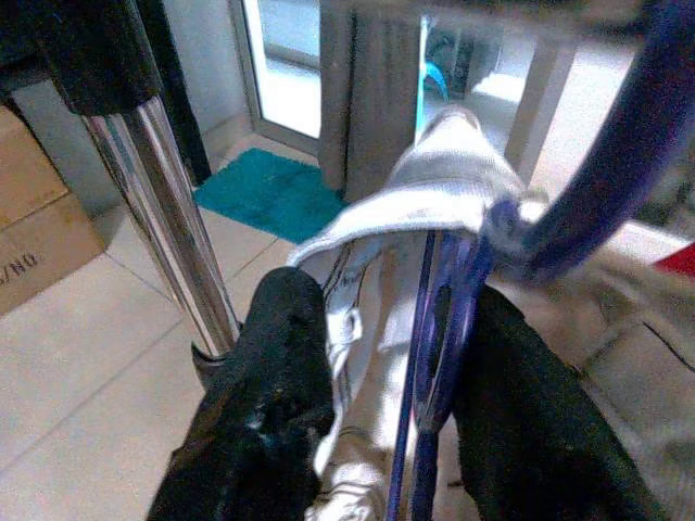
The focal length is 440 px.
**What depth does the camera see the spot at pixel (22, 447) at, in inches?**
35.5 in.

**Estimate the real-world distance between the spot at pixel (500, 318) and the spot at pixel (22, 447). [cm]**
114.1 cm.

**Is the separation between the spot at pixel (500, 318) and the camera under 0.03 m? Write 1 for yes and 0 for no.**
0

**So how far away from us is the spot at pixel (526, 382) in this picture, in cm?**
6.3 cm.

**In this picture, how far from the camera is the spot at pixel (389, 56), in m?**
0.905 m.

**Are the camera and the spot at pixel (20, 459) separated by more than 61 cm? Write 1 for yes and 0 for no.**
1

